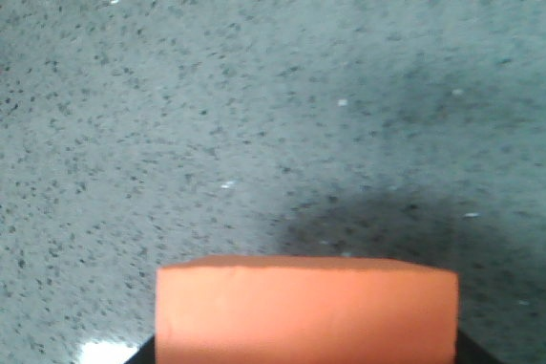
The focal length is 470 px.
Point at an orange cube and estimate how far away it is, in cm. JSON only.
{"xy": [306, 353], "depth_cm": 8.2}
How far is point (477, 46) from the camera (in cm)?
19.9
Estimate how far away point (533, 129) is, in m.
0.193
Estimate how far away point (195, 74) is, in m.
0.204
